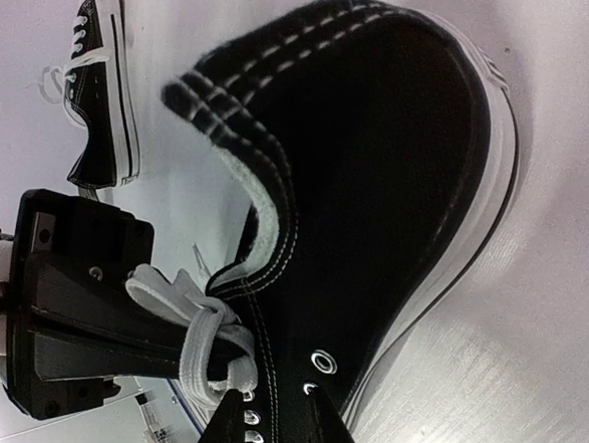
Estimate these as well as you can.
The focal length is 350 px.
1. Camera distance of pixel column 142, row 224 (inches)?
6.3 inches
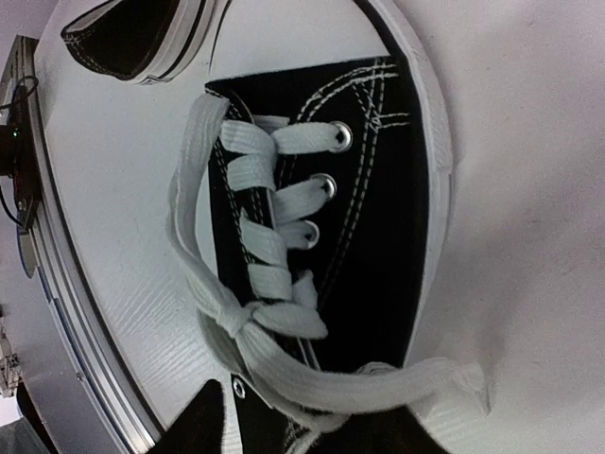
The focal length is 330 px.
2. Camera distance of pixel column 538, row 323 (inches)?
3.8 inches
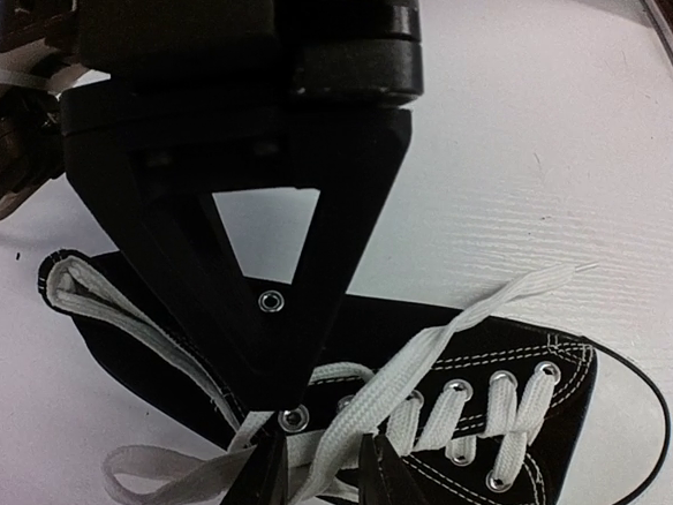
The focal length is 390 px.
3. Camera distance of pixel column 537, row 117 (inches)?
7.9 inches
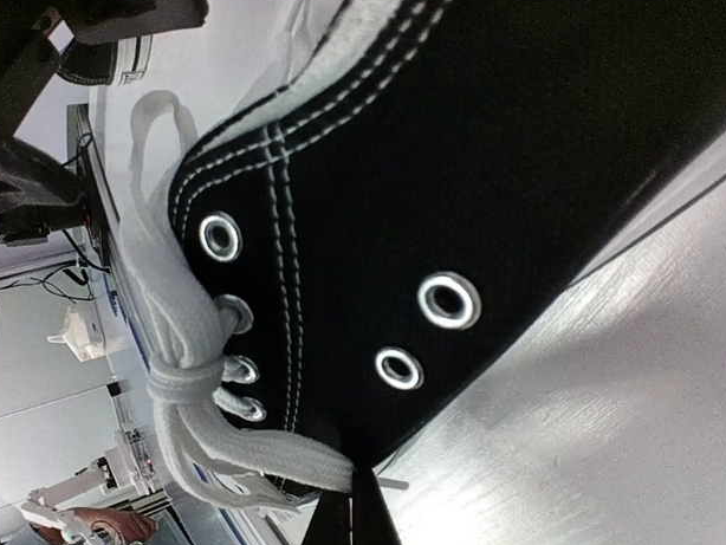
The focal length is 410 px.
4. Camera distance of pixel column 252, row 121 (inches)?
2.4 inches
